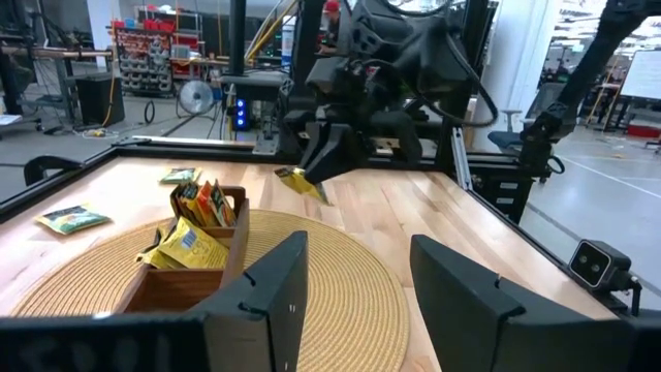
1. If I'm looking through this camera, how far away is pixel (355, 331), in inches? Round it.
around 12 inches
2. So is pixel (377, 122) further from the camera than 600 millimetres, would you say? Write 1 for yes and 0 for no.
0
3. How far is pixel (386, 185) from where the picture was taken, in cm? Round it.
around 62 centimetres
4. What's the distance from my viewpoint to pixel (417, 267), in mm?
around 99 millimetres
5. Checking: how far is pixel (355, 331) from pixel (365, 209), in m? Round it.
around 0.25 metres
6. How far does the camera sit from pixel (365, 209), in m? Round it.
around 0.54 metres
